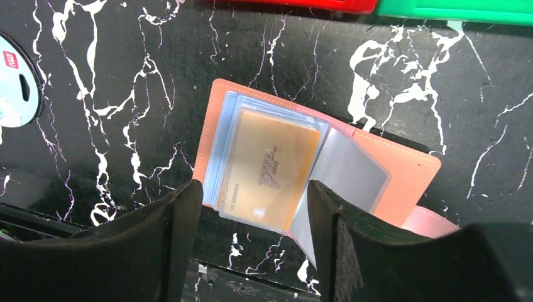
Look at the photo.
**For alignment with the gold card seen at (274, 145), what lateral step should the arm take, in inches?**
0.5 inches to the right

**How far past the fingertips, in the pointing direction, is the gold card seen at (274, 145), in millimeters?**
~43 millimeters

